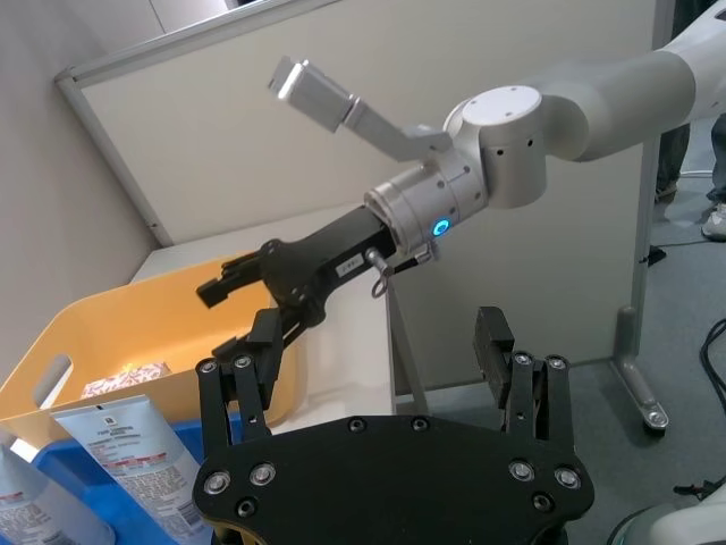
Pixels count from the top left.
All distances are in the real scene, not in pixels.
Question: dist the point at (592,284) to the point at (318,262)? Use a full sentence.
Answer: The segment joining the point at (592,284) and the point at (318,262) has a length of 89.5 cm.

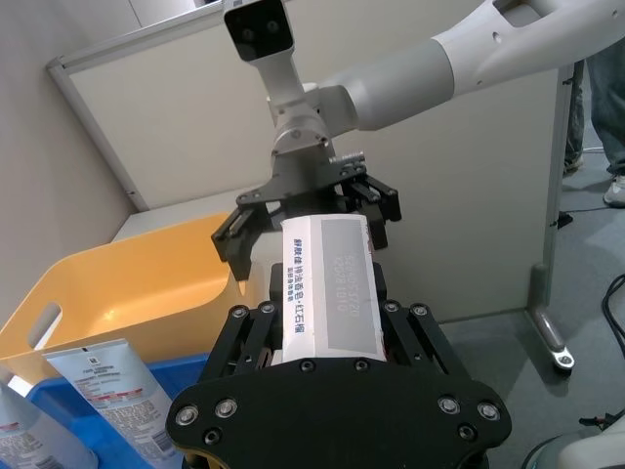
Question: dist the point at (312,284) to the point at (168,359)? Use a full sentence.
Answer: The segment joining the point at (312,284) and the point at (168,359) has a length of 33.5 cm.

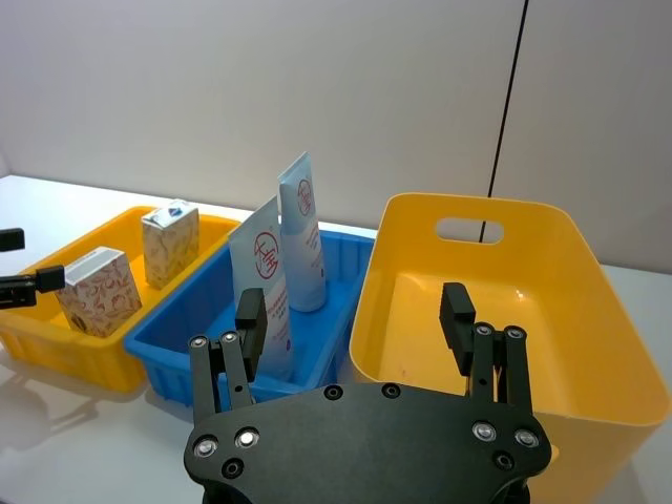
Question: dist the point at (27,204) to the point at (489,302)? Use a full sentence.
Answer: The segment joining the point at (27,204) and the point at (489,302) has a length of 76.9 cm.

